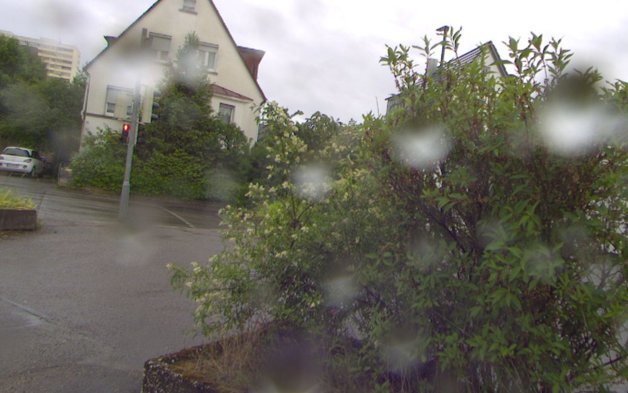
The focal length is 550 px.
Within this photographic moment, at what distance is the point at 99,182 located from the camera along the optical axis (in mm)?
24357

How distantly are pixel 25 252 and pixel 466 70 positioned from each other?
6600 millimetres

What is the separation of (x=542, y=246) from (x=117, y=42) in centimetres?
2817

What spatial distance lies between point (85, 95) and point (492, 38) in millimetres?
27264

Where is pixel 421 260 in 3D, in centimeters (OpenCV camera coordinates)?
(53, 30, 264)

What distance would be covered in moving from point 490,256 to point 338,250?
1144 millimetres

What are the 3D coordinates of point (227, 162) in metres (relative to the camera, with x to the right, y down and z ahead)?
(-3.99, -1.56, 26.25)

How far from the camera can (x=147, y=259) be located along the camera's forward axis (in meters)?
7.93

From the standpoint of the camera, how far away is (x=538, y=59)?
6.60ft

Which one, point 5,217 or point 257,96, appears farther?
point 257,96

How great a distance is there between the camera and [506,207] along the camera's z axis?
209 centimetres

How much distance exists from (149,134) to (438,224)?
79.4 feet

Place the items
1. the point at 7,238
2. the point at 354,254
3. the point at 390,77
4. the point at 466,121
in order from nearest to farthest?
the point at 466,121
the point at 390,77
the point at 354,254
the point at 7,238

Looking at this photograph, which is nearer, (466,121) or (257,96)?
(466,121)

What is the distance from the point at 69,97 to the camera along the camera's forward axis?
31288 mm

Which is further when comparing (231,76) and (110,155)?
(231,76)

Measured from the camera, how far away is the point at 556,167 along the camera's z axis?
6.40 feet

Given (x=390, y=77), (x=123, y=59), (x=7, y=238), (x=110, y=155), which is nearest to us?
(x=390, y=77)

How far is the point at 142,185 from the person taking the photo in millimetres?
24674

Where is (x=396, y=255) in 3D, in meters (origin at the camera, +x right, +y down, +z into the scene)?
(0.42, 0.29, 2.76)

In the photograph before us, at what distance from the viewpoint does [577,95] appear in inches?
73.2

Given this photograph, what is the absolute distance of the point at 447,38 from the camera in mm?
2369

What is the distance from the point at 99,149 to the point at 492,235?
25.1m
